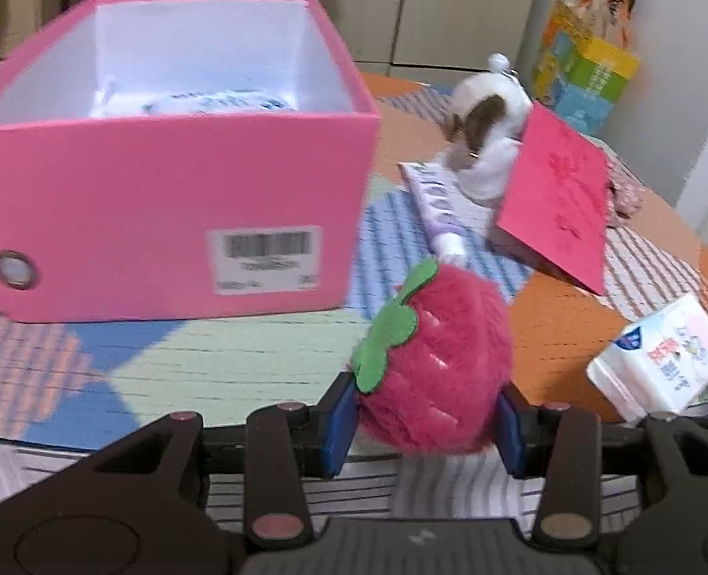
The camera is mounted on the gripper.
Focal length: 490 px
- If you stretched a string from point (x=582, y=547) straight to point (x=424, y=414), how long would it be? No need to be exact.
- 8cm.
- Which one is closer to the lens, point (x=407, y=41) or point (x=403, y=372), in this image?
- Point (x=403, y=372).
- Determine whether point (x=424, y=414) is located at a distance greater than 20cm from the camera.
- No.
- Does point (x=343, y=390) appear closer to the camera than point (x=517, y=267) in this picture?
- Yes.
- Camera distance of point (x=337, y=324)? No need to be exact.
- 25cm.
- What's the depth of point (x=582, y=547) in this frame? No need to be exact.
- 5cm.
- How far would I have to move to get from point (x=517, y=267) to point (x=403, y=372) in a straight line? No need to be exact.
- 20cm.
